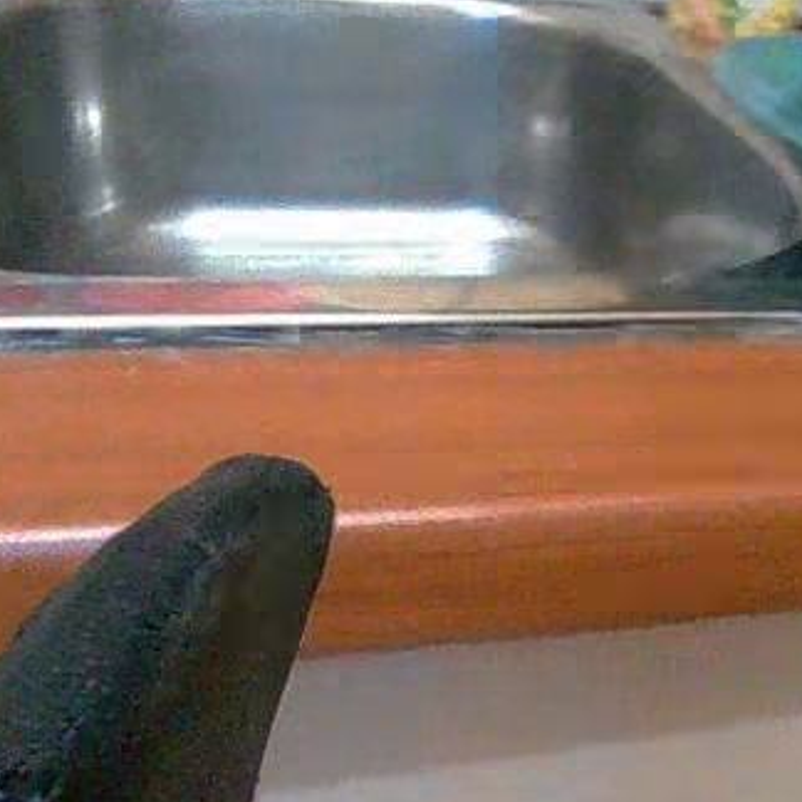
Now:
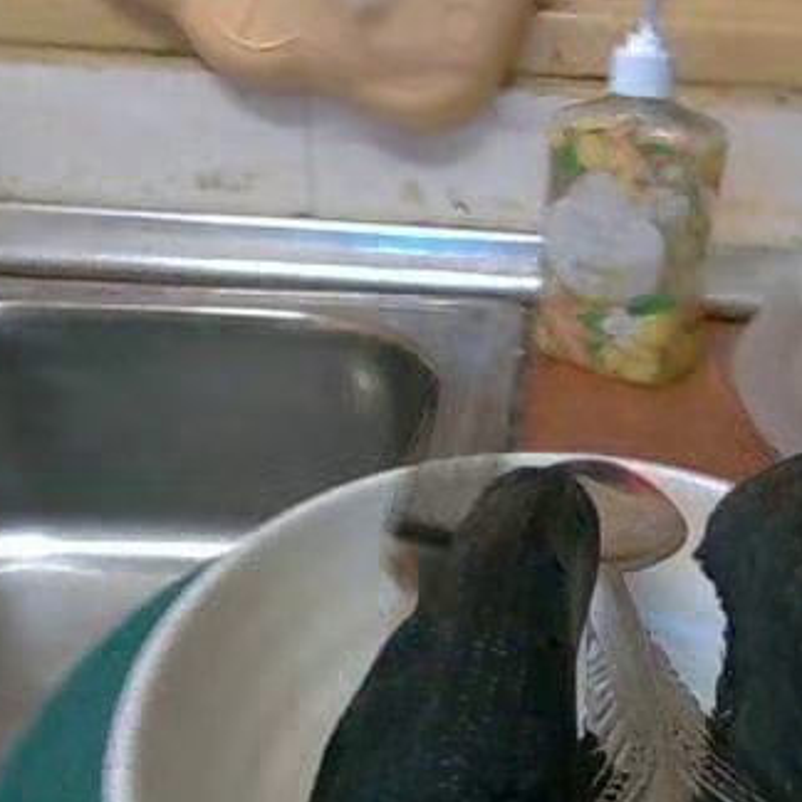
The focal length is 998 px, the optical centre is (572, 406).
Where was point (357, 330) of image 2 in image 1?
[517, 13]
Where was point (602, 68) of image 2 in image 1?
out of view
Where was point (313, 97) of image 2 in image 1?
out of view
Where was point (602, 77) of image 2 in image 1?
out of view
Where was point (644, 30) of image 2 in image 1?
out of view
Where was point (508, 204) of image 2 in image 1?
out of view
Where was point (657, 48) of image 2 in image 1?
out of view
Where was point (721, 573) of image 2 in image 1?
on the gripper
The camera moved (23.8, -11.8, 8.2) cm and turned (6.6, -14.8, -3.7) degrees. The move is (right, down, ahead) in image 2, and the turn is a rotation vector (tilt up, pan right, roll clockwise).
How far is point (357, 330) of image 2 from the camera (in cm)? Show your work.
Match in image 1: (517, 13)
Lens distortion: small
Without the rotation = (517, 13) rotated by (-6.6, 14.8, 3.7) degrees = (797, 140)
Shift in x = 797 - 357 = 440 px
Pixels from centre = 797 - 572 = 225 px
Depth = (focal length * move right - pixels from centre * move ahead) / shift = (998 * 23.8 - 225 * 8.2) / 440 = (23752.4 - 1845) / 440 = 21907.4 / 440 = 49.8 cm
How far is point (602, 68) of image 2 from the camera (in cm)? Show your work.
Match in image 1: out of view, so can't triangulate
Depth ≈ 53.8 cm
